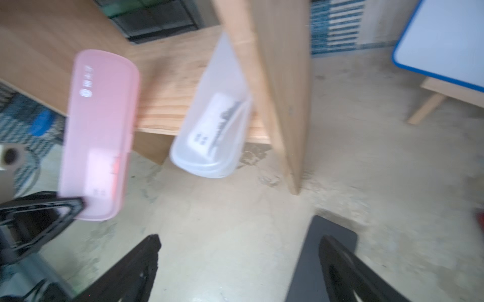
* **left or right the pink case at column 104, row 82:** Left
* **distance camera to the pink case at column 104, row 82:** 9 inches
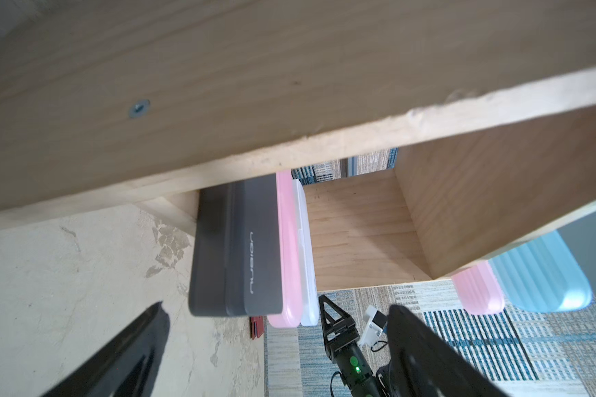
* **left or right the pink case at column 481, row 296:** Right
* **distance camera to the pink case at column 481, row 296:** 11 inches
